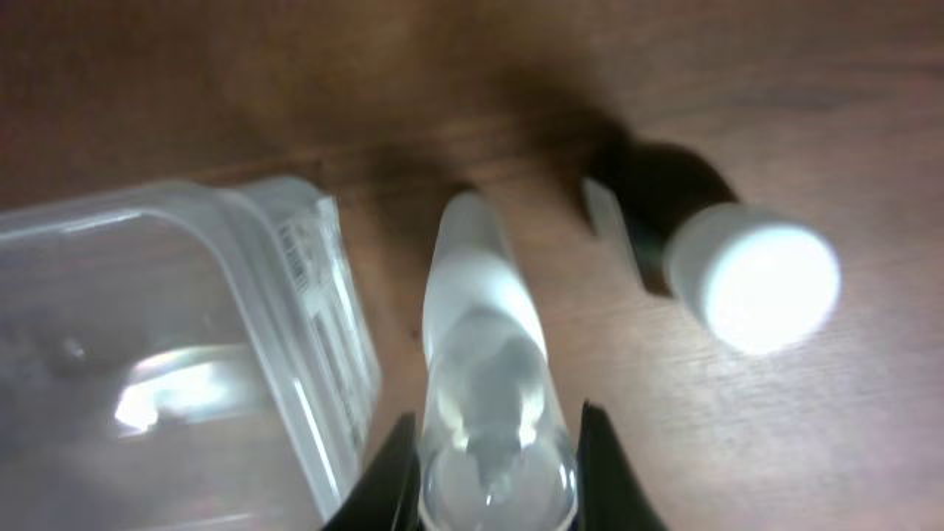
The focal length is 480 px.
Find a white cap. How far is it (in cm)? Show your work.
Pixel: (752, 264)
Edge pixels: (697, 214), (814, 331)
Span in pixels = sqrt((814 - 697)**2 + (331 - 214)**2) = 165 px
Real span ~ 3.6 cm
Depth = focal length * real span / span in pixels = 480 * 3.6 / 165 = 10.5 cm
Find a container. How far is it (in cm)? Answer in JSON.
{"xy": [192, 373], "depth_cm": 24.4}
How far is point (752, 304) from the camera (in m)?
0.103
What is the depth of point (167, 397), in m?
0.249
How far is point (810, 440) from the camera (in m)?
0.245
